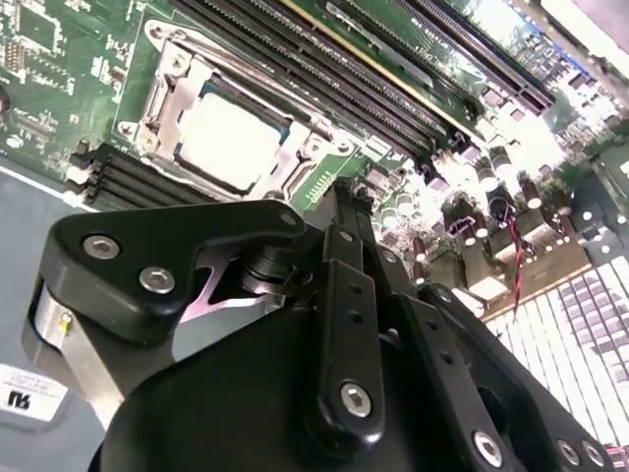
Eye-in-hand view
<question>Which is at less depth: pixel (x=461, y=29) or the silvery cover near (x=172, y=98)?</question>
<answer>Pixel (x=461, y=29).</answer>
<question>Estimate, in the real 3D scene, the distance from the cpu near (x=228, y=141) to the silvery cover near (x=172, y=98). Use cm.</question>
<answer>Roughly 3.0 cm.</answer>
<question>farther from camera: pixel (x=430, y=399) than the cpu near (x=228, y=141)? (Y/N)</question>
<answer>N.</answer>
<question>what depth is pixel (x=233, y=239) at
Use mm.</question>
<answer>Roughly 95 mm.</answer>
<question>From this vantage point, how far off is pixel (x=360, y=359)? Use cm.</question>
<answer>Roughly 7.1 cm.</answer>
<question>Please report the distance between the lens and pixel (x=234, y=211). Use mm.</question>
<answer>Roughly 105 mm.</answer>
